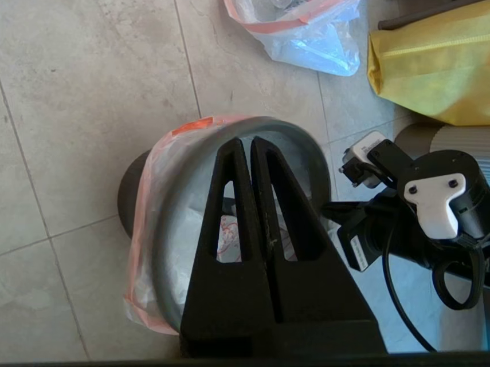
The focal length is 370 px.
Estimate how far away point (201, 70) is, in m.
0.694
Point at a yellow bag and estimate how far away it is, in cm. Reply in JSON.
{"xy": [469, 58], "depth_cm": 72.5}
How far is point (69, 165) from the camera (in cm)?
60.0
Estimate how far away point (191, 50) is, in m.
0.683
